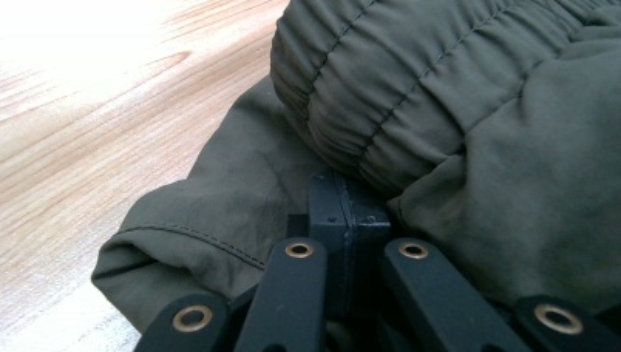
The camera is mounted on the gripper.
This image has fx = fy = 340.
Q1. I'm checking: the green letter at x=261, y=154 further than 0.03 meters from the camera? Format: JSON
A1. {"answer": null}

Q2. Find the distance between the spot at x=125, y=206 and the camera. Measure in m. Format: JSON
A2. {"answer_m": 0.105}

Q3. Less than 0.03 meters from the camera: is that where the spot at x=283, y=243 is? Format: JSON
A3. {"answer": false}

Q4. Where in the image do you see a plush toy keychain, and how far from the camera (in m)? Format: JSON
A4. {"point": null, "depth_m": null}

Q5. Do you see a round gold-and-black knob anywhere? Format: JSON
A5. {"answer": false}

